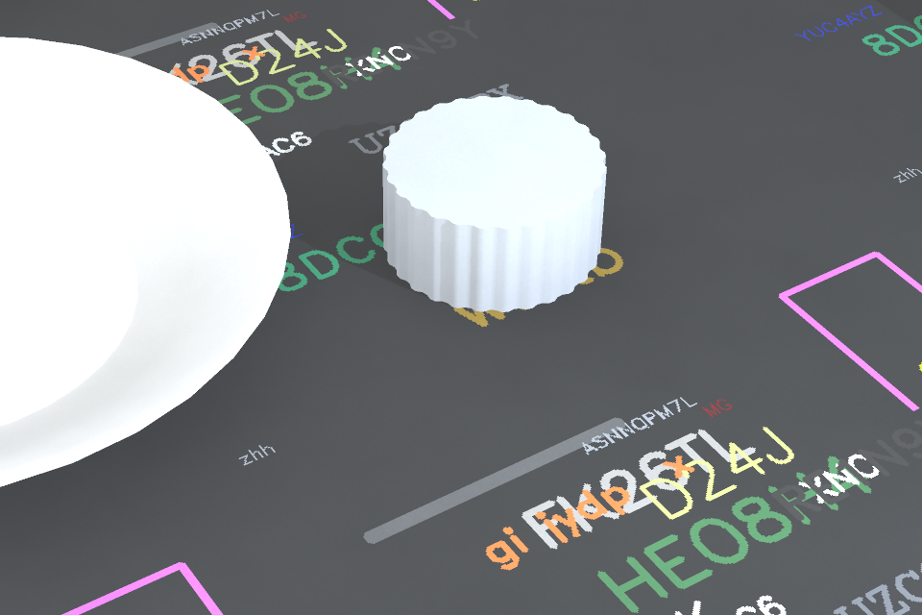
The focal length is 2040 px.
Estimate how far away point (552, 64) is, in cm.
61.6
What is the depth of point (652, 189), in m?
0.569
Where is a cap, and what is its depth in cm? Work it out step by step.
Location: (493, 203)
Opposite edges: (383, 204), (603, 204)
Apparent size = 603 − 383 = 220 px
True size ≈ 5.7 cm
Distance from the camera = focal length × true size / apparent size = 2040 × 5.7 / 220 = 52.9 cm
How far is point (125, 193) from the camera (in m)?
0.551
